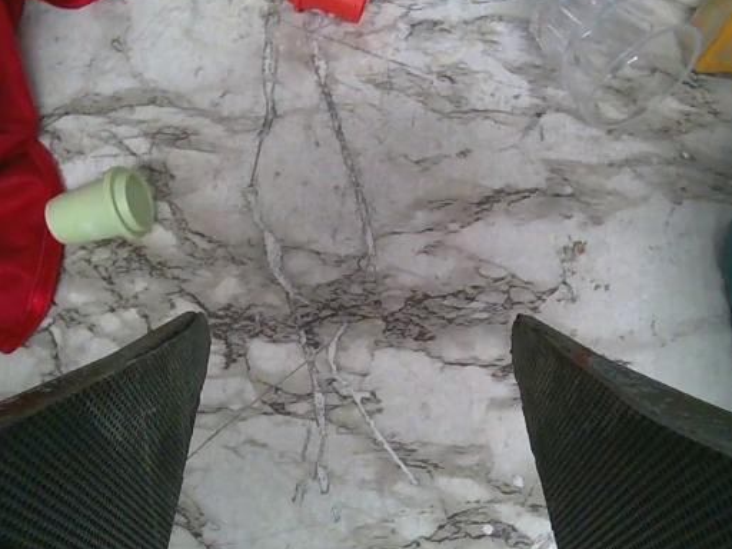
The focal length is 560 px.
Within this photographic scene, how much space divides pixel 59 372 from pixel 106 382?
0.193 metres

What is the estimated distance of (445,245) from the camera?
0.285 meters

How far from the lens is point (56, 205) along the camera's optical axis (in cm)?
26.4

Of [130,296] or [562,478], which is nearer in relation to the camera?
[562,478]

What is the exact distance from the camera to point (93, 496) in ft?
0.297

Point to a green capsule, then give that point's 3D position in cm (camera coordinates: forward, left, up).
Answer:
(100, 205), at (25.7, 12.3, 3.2)

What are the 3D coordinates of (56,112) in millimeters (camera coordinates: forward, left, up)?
(313, 176, 93)

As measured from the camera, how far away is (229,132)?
30.9 cm

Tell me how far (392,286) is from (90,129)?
191 millimetres

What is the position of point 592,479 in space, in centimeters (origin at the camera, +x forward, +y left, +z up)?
(9.4, -3.8, -3.4)

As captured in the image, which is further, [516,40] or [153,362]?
[516,40]

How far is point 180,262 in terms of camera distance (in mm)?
281

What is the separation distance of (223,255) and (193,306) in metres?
0.030

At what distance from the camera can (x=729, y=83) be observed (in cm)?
32.2

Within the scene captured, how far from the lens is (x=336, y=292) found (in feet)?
0.905

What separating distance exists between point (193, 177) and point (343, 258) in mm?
93

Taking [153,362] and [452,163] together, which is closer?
[153,362]

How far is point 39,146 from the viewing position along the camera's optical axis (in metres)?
0.300
